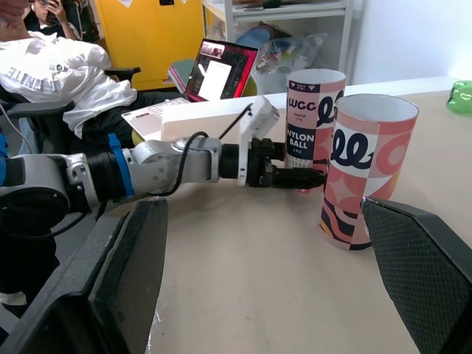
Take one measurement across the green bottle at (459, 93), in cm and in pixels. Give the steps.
Physical size ≈ 6.4 cm
Endpoints: (459, 81), (459, 112)
Size in the image = 112 - 81 = 31 px
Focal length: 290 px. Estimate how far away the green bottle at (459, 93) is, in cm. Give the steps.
Depth = focal length × physical size / size in the image = 290 × 6.4 / 31 = 59.9 cm
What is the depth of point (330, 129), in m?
0.35
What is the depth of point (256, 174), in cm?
37.3
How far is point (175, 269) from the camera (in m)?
0.30
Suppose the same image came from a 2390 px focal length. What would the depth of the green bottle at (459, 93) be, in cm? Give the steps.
Depth = focal length × physical size / size in the image = 2390 × 6.4 / 31 = 493.4 cm
